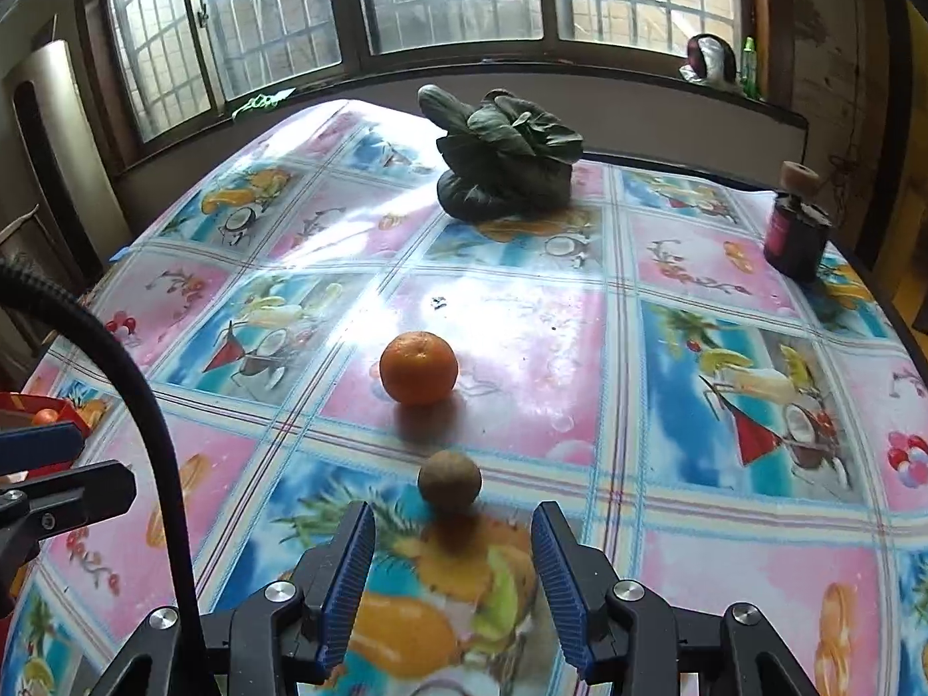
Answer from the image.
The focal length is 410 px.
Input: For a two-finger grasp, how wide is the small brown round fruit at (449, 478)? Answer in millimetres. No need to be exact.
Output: approximately 22 mm
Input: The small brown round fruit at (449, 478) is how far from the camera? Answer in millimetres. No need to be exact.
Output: approximately 141 mm
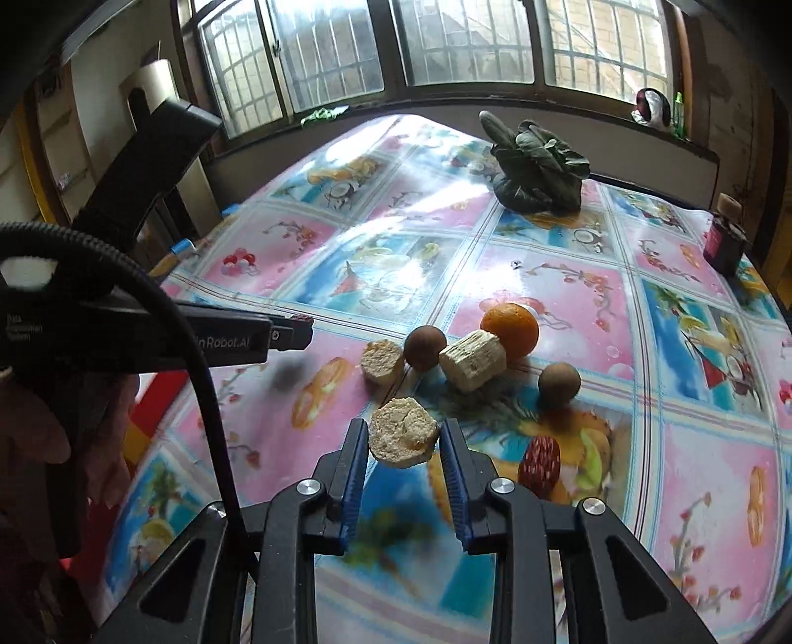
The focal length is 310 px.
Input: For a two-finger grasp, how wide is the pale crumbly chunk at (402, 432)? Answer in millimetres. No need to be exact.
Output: approximately 27 mm
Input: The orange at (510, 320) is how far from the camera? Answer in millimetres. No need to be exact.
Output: approximately 155 mm
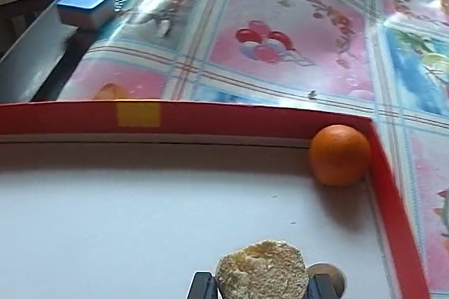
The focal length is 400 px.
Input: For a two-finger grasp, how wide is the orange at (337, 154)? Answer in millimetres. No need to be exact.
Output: approximately 34 mm
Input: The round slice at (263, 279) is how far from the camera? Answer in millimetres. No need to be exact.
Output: approximately 119 mm
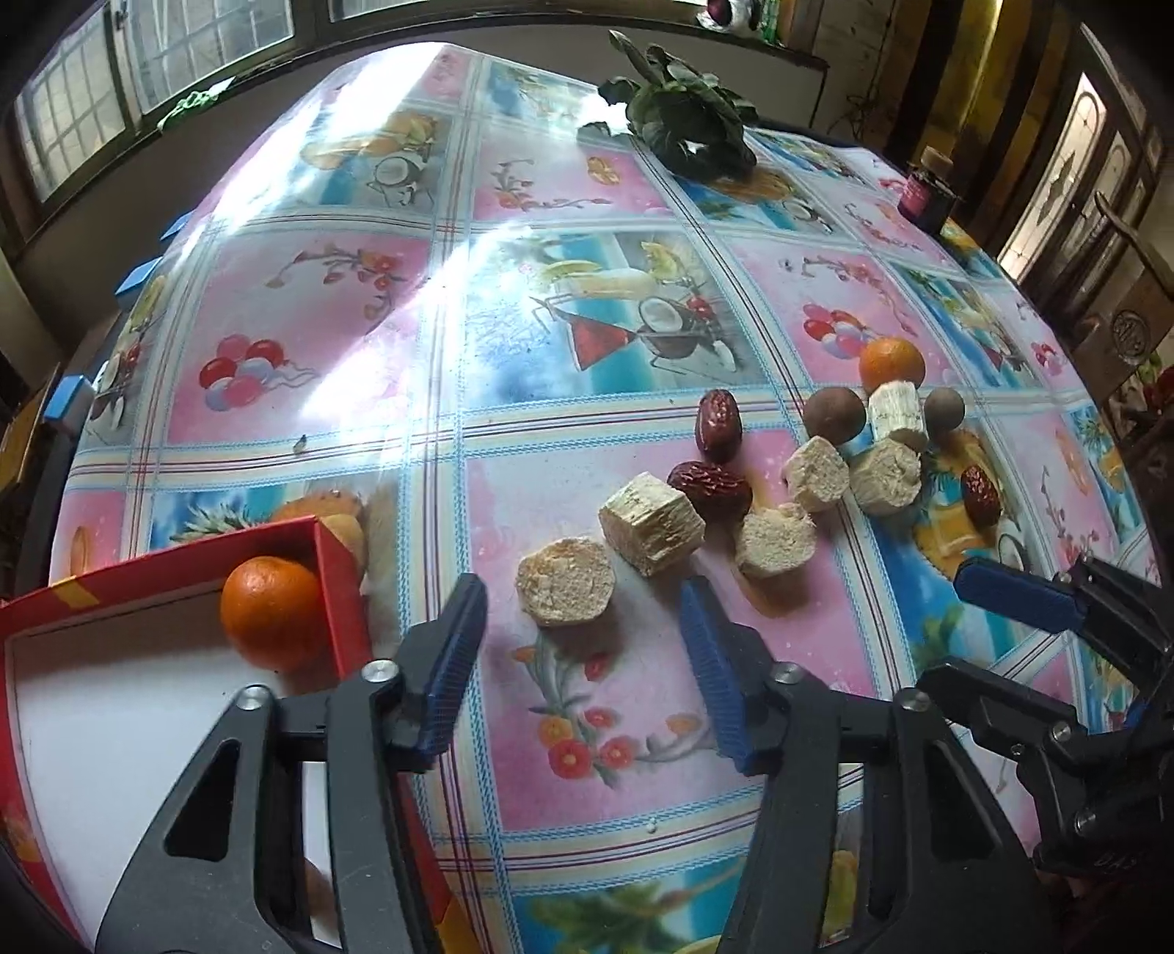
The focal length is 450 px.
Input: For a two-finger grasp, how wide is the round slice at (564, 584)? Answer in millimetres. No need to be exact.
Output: approximately 27 mm
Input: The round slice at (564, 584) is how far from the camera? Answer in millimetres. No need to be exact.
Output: approximately 123 mm
